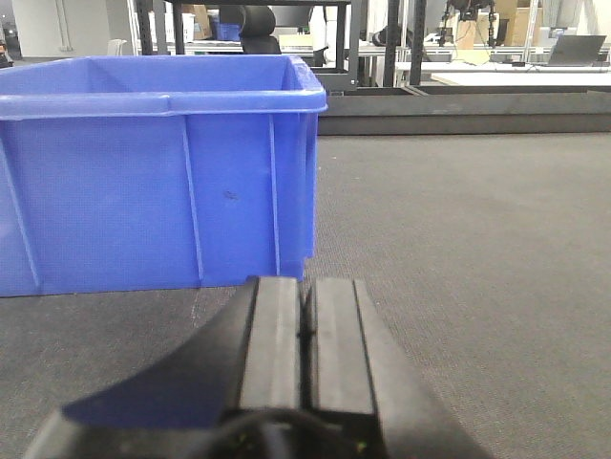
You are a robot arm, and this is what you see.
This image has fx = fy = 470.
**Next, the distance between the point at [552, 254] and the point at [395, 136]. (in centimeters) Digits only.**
53.3

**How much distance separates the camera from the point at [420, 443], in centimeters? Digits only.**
6.5

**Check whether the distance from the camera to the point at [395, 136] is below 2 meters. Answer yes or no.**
Yes

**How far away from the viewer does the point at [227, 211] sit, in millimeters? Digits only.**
382

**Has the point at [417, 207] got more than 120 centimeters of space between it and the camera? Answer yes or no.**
No

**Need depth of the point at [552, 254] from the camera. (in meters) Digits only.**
0.483

